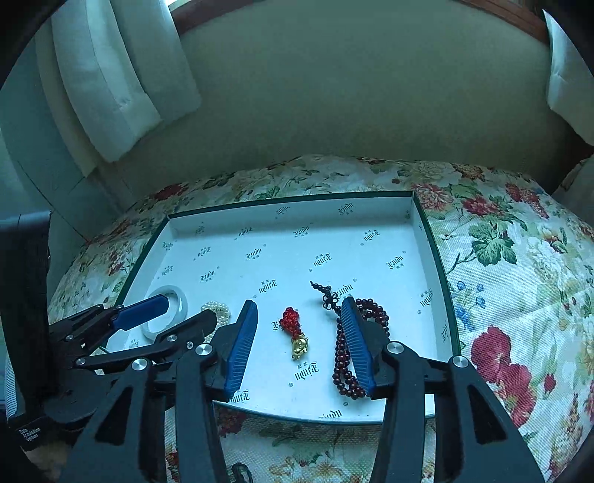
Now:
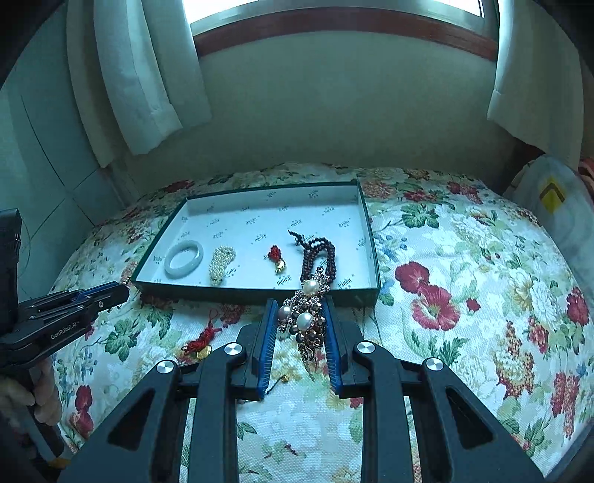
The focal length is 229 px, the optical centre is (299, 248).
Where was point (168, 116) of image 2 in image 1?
[141, 110]
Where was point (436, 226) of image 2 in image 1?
[513, 259]
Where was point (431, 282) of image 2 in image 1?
[512, 360]
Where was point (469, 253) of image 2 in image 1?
[550, 303]
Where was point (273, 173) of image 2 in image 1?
[285, 171]
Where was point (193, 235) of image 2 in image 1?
[175, 273]
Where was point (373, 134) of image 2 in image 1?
[412, 118]
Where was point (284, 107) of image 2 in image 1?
[295, 84]
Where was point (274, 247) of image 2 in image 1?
[288, 311]
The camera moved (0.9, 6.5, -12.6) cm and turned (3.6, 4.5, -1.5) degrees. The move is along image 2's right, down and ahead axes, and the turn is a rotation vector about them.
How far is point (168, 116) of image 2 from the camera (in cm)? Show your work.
Same point in image 1: (141, 110)
Lens distortion: too large to triangulate
Estimated depth ≈ 38.6 cm
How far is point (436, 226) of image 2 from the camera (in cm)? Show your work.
Same point in image 1: (513, 259)
Lens distortion: too large to triangulate
Estimated depth ≈ 31.3 cm
